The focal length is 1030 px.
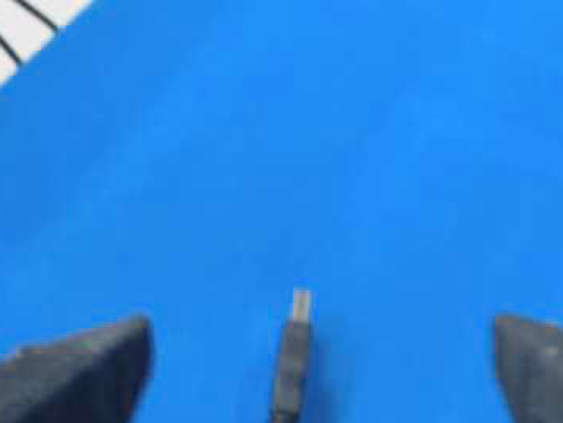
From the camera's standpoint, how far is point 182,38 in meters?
0.356

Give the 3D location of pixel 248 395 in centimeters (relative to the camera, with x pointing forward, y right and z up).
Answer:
(26.2, -0.9, -4.7)

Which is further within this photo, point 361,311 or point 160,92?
point 160,92

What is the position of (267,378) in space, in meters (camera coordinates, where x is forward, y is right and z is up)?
(0.266, -0.004, -0.043)

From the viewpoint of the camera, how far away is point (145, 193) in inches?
12.10

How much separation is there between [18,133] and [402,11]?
0.144m

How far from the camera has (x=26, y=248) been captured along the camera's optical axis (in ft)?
0.949

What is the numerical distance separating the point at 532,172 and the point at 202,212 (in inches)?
4.19

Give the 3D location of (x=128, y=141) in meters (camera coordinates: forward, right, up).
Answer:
(0.321, -0.047, 0.021)

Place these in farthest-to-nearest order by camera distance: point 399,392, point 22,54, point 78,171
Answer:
point 22,54
point 78,171
point 399,392

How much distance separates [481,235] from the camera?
306 millimetres

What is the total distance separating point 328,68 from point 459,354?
0.395ft

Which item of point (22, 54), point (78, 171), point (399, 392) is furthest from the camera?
point (22, 54)

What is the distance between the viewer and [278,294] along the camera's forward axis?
0.285 meters

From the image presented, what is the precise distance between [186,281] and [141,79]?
85 mm

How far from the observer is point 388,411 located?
0.858 ft

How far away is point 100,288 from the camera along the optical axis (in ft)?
0.926

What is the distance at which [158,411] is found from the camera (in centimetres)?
25.7

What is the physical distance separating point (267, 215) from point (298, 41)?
0.269 ft

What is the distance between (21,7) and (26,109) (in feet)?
0.124

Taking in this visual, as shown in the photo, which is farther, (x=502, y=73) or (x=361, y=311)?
(x=502, y=73)

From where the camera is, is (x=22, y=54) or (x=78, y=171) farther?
(x=22, y=54)

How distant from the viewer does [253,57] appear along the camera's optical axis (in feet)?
1.158
